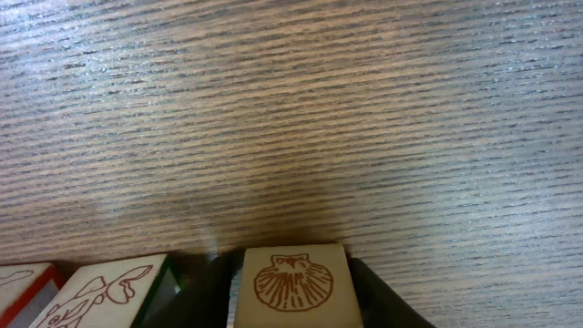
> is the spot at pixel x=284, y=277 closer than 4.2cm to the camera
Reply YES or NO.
NO
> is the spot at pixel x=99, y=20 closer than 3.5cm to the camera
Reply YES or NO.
NO
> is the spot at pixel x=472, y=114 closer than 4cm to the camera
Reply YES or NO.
NO
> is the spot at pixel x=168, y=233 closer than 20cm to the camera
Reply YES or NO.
YES
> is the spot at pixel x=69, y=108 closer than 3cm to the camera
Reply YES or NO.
NO
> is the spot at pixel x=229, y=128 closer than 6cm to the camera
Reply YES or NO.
NO
